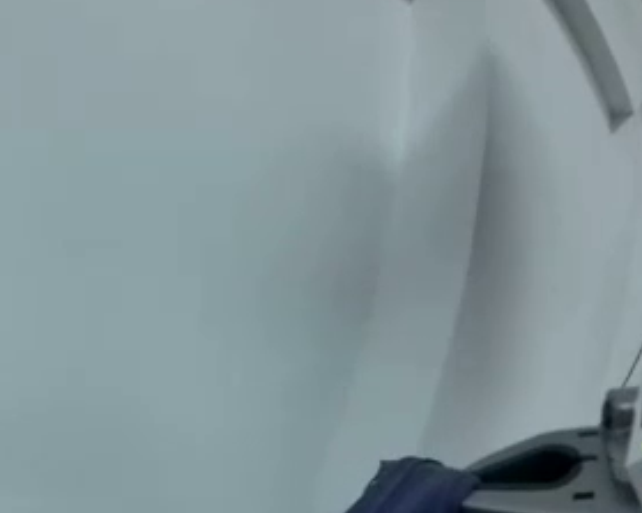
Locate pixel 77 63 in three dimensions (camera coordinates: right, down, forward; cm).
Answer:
(-19.0, -17.7, 24.3)

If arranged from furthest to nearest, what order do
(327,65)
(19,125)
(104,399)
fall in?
(327,65) → (104,399) → (19,125)

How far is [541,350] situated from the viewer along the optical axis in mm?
521

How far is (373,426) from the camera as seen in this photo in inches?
17.11

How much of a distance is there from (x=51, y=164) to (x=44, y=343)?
6.12 inches

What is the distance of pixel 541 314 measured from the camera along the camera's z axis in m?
0.522

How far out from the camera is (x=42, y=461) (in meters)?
0.221

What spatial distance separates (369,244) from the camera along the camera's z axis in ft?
1.478

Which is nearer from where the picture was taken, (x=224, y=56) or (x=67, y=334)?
(x=67, y=334)

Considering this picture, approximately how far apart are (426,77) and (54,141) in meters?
0.421

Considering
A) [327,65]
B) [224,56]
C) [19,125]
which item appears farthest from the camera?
[327,65]

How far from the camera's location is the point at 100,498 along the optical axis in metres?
0.254

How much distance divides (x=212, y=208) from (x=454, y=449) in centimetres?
43.0

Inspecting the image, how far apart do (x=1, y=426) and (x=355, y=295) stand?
0.418 metres

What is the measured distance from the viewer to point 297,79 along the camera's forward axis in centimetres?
37.5

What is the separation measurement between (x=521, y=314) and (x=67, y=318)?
562 millimetres

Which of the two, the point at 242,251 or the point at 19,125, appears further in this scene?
the point at 242,251

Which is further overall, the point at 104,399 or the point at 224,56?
the point at 224,56

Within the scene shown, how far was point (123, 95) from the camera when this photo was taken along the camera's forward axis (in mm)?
269

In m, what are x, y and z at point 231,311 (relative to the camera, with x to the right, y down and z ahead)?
(-0.090, 0.054, 0.342)

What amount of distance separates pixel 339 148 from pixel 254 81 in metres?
0.120

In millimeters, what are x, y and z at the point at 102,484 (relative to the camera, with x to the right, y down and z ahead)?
(-220, 229, 257)

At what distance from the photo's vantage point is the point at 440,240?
411 millimetres
